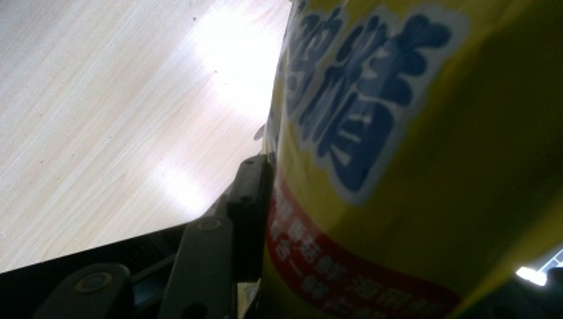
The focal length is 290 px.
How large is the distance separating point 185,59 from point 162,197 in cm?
17.2

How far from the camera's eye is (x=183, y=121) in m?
0.28

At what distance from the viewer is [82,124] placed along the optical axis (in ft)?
0.68

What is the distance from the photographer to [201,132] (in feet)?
1.02

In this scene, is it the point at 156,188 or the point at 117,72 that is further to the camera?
the point at 156,188

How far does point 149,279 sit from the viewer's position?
70 mm

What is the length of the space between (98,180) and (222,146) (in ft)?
0.48

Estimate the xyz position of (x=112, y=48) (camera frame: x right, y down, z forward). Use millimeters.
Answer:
(-112, -74, 191)

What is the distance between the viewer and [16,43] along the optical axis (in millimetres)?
152

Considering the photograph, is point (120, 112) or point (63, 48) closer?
point (63, 48)

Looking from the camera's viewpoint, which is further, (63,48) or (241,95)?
(241,95)

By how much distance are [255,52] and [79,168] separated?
18.9 cm

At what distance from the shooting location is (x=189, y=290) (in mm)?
58

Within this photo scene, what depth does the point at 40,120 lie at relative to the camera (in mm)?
185

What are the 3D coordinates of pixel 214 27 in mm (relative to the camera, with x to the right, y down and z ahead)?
(-55, -109, 237)

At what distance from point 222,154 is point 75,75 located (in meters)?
0.21

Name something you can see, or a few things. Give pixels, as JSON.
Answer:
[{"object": "bag", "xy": [410, 165]}]

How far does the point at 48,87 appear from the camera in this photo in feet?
0.58
